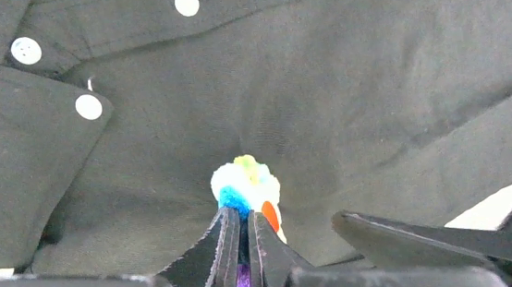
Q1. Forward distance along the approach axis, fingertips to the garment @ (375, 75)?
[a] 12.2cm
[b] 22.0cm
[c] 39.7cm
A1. a

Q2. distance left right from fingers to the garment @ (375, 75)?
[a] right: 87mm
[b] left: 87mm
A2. a

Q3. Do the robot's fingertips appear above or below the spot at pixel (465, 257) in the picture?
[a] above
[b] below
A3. a

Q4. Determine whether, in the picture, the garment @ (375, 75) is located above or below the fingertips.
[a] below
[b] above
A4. b

